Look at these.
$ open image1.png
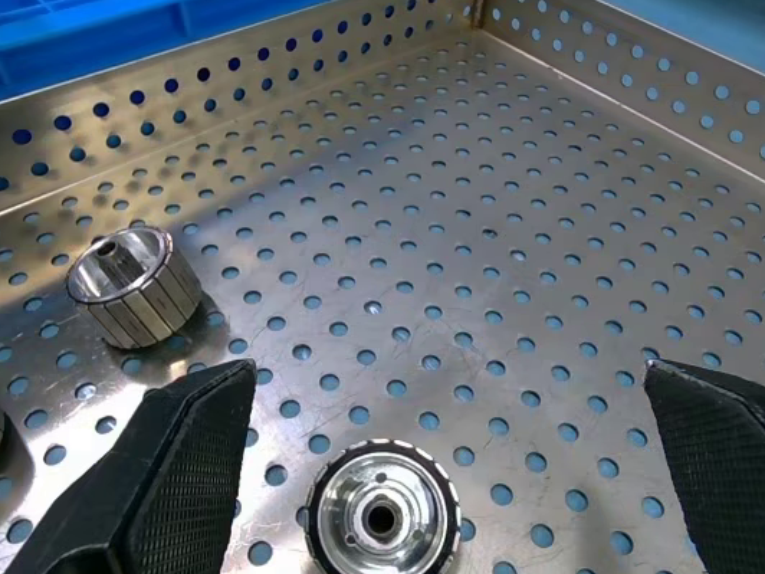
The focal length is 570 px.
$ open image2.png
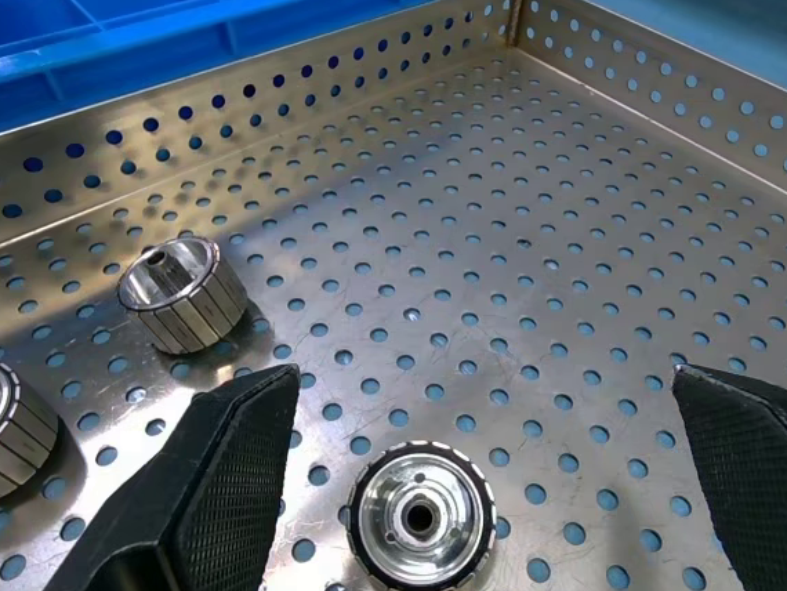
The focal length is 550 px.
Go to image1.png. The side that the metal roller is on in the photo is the left.
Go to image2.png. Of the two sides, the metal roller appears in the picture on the left.
